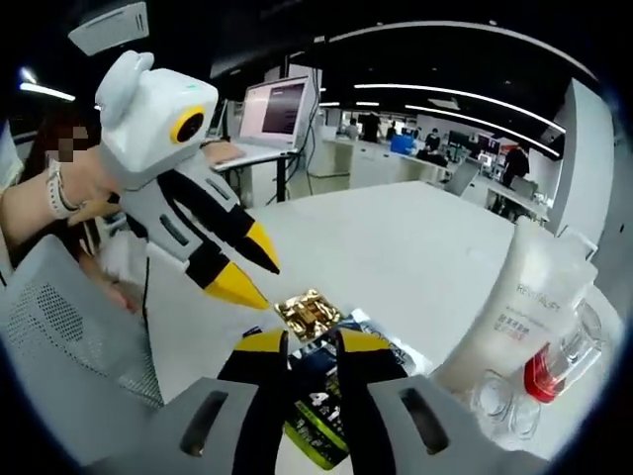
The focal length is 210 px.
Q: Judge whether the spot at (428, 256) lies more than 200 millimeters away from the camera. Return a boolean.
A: True
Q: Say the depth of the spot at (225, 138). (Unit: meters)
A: 1.16 meters.
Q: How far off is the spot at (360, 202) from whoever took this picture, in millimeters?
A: 607 millimeters.
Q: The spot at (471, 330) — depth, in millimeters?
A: 83 millimeters.
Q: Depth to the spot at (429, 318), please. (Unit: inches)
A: 9 inches.
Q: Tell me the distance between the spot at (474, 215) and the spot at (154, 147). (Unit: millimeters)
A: 902 millimeters.
